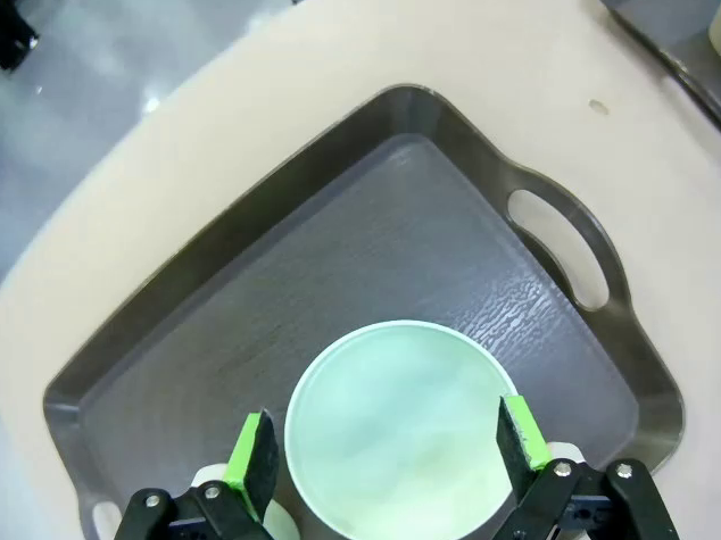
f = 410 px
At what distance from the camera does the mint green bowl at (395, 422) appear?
Close to 216 mm.
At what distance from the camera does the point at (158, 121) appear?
Close to 316 mm.
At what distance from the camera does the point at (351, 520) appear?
Close to 176 mm.
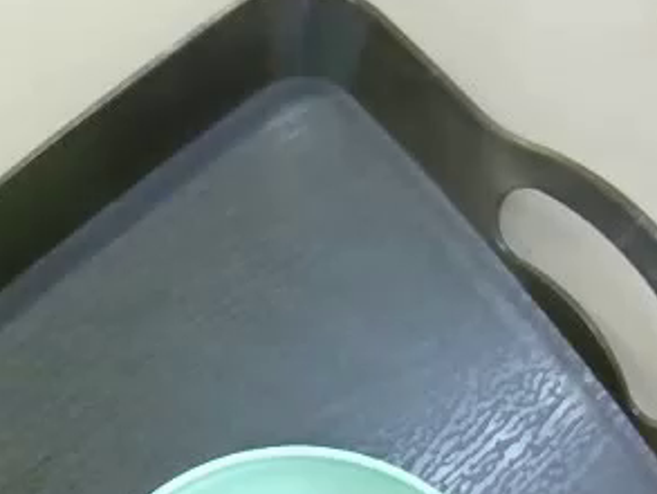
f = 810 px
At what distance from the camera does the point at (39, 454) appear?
Close to 237 mm.
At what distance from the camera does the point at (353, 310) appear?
Close to 248 mm.
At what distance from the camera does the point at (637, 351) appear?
Close to 245 mm.
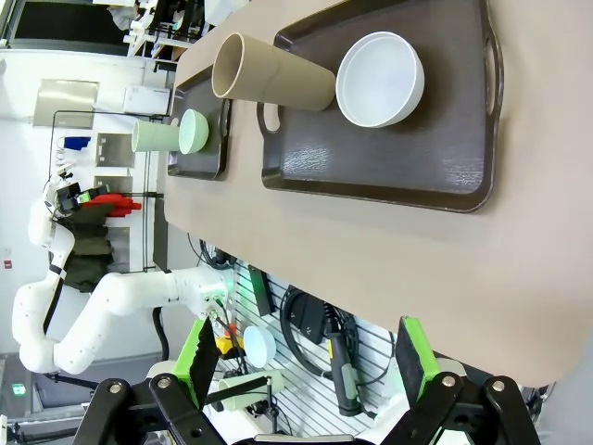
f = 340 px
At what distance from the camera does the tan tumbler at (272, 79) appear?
Close to 384 mm.
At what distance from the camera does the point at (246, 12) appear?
Close to 670 mm.
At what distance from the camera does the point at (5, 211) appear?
Close to 3047 mm.
